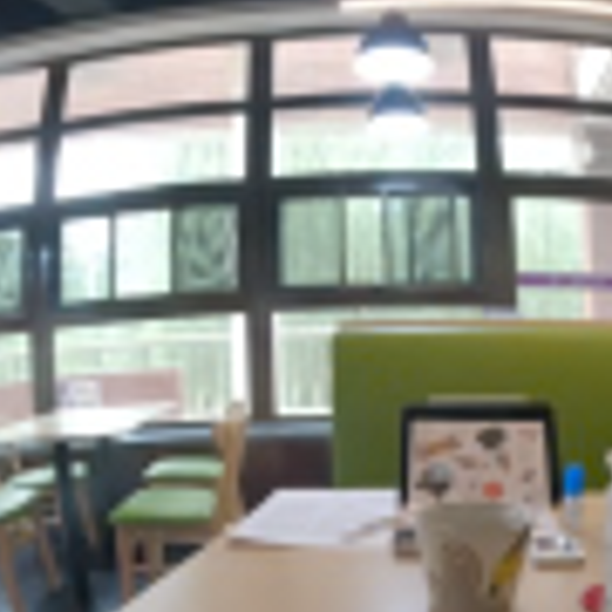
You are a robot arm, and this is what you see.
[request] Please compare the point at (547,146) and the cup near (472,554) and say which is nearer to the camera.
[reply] the cup near (472,554)
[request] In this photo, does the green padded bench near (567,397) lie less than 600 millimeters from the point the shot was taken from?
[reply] no
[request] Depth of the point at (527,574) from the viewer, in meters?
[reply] 0.53 meters
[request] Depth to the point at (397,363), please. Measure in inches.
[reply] 58 inches
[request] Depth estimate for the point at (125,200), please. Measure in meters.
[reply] 3.48 meters
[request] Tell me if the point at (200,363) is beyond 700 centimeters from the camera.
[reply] no
